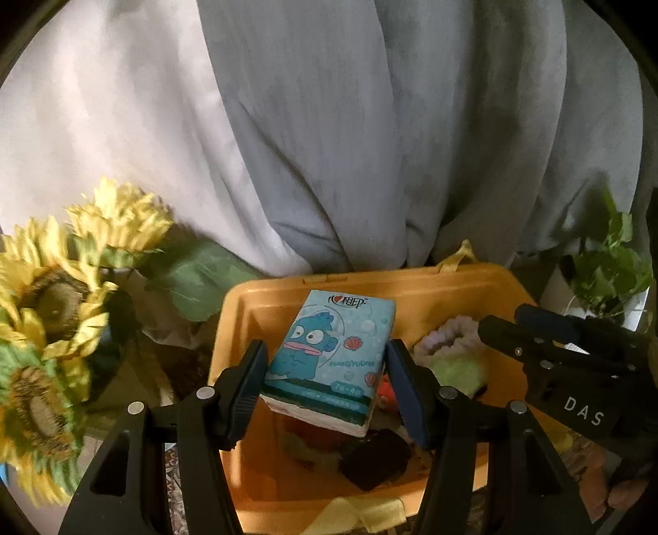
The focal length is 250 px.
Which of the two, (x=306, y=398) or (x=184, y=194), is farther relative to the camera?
(x=184, y=194)

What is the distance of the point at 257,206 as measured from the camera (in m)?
0.283

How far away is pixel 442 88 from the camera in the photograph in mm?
145

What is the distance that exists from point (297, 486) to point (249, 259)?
0.241 m

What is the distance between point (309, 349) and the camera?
114 millimetres

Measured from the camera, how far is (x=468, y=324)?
0.784 feet

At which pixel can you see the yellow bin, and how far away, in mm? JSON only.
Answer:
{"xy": [411, 283], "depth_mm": 227}

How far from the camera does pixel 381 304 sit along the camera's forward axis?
13.0cm

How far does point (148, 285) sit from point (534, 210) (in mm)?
475

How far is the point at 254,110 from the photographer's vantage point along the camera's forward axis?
18.4 cm

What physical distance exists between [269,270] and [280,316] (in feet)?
0.248

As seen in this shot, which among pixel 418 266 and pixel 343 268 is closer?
pixel 418 266

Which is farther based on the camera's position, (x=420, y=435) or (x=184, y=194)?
(x=184, y=194)

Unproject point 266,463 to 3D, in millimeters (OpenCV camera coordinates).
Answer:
(-51, 157, 169)

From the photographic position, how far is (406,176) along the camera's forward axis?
0.208 metres

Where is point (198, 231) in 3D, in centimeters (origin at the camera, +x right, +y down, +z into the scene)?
(-11.9, -4.5, 21.1)

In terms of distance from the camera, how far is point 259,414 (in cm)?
18.6

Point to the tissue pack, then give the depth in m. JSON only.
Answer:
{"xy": [329, 353], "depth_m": 0.112}

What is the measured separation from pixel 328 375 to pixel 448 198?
228mm
